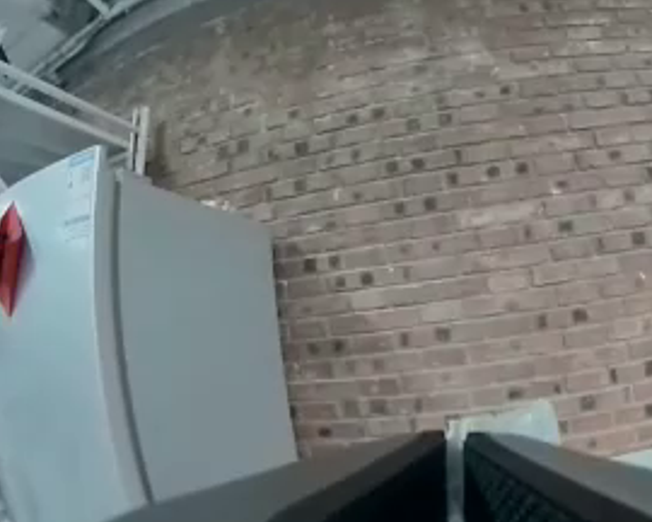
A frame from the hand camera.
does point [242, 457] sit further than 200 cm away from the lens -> Nope.
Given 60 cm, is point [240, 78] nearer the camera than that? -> Nope.
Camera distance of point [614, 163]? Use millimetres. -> Point [614, 163] sits about 728 mm away.
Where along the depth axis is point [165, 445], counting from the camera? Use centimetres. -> 59.1 cm or so.
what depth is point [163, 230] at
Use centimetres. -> Roughly 67.4 cm.
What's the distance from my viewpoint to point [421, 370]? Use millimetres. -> Depth: 908 mm.
